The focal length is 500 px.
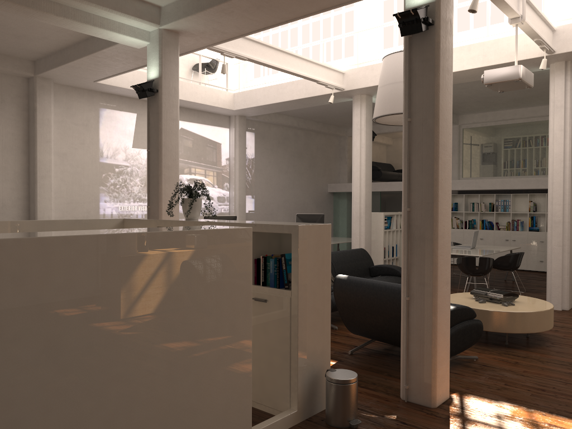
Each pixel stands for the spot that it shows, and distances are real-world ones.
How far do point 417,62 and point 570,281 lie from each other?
719 centimetres

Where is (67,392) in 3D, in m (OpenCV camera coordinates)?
(-1.34, 1.10, 3.04)

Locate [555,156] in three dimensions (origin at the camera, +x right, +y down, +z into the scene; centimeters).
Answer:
(544, -118, 1001)

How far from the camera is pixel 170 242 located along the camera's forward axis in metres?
3.61

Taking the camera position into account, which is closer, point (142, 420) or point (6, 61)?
point (142, 420)

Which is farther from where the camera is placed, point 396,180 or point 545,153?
point 396,180

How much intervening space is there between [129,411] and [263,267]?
2045 mm

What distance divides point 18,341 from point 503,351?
21.4 feet

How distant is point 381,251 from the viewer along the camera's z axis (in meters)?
13.6

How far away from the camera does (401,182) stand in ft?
60.0

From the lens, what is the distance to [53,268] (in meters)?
2.97

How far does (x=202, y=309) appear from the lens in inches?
152

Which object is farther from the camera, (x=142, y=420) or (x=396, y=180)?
(x=396, y=180)

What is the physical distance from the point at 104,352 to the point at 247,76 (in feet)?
46.2

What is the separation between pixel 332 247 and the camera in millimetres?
20799

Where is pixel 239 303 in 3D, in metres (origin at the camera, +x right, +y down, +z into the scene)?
(-0.39, 0.74, 4.15)

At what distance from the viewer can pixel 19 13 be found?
7029mm

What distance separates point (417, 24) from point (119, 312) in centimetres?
389

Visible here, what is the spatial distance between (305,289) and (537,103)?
13.8m

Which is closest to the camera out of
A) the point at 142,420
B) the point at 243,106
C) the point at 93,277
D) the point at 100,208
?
the point at 93,277

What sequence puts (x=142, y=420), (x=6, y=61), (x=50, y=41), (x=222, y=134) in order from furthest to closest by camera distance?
(x=222, y=134), (x=6, y=61), (x=50, y=41), (x=142, y=420)

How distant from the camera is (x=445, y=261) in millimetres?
5259

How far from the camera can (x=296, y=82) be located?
13475 millimetres
